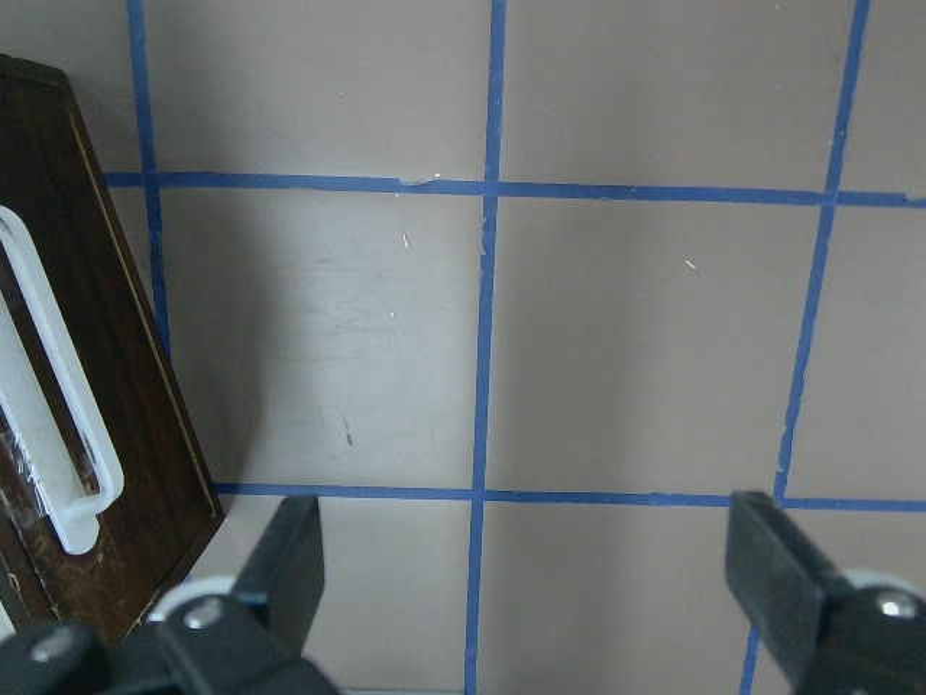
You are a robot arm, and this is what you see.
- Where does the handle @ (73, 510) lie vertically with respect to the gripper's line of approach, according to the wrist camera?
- Down: 3.4 inches
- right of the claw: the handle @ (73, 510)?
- No
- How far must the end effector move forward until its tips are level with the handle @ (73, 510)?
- 6.9 inches
